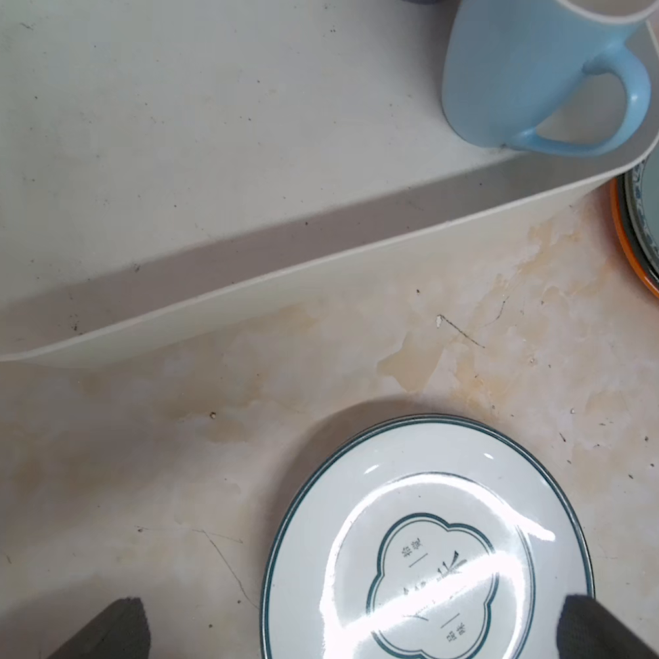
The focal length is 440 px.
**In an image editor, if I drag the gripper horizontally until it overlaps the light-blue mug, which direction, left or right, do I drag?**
right

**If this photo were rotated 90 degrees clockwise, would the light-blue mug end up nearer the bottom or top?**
bottom

